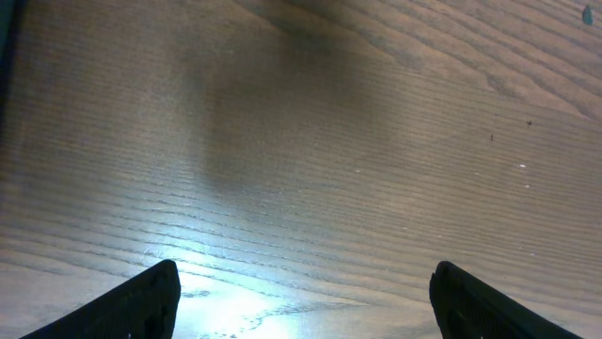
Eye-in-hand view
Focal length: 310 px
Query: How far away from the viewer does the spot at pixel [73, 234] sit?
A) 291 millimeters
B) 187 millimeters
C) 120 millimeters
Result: B
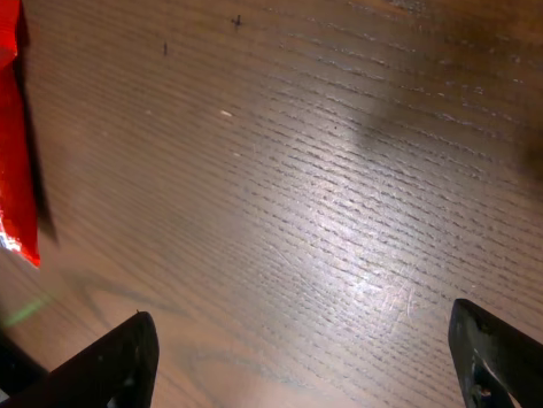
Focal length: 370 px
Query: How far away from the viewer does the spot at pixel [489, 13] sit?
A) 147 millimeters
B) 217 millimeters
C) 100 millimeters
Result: C
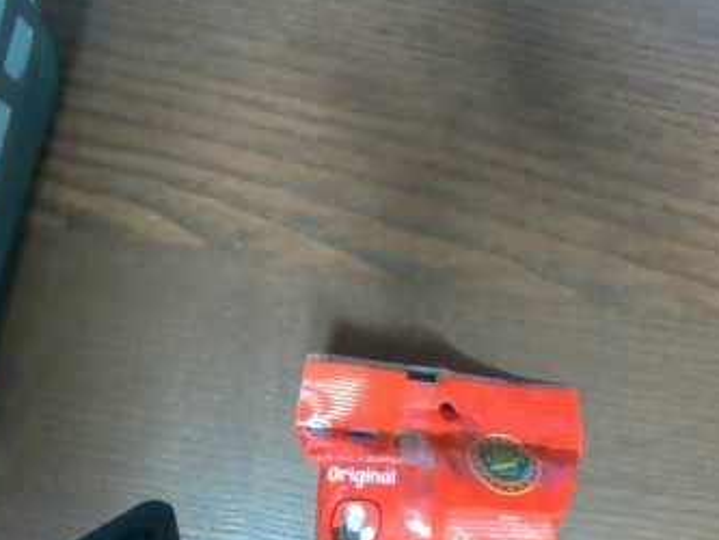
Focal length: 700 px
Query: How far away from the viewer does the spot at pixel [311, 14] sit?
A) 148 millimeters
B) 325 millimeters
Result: B
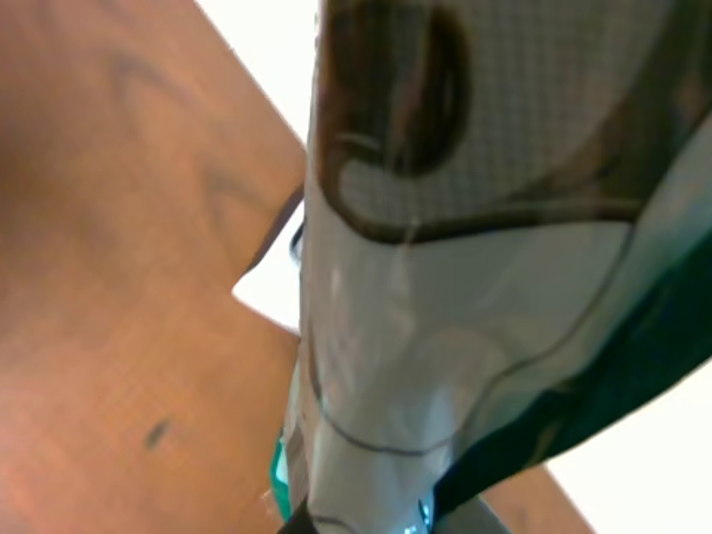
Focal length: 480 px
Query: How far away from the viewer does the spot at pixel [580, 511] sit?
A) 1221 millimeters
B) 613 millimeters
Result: B
